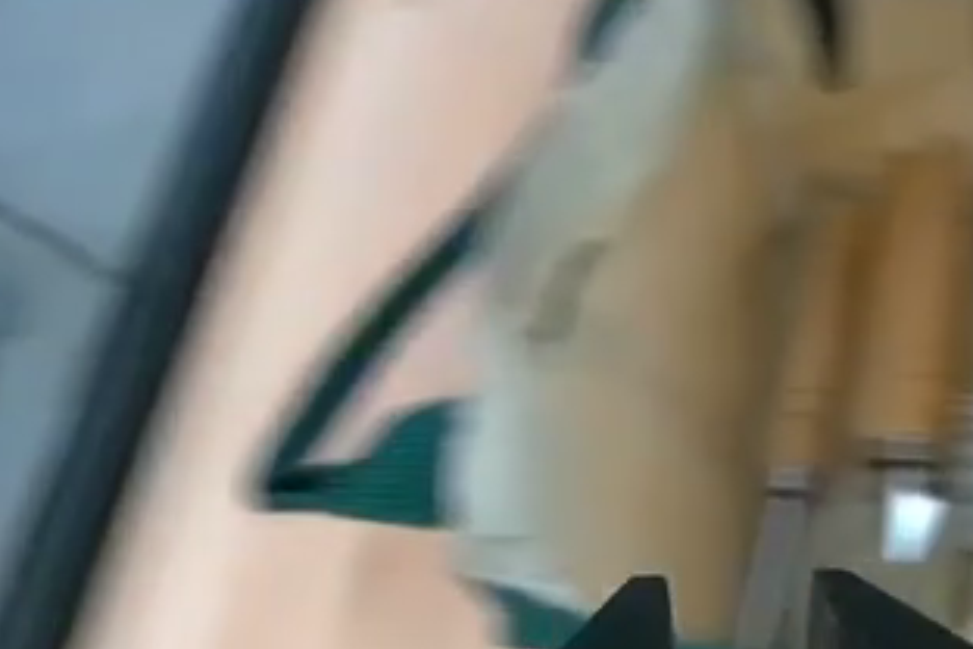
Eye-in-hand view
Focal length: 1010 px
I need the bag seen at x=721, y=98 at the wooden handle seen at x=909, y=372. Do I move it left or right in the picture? Right.
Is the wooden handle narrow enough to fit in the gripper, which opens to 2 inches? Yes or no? Yes.
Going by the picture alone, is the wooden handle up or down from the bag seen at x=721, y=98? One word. Down.
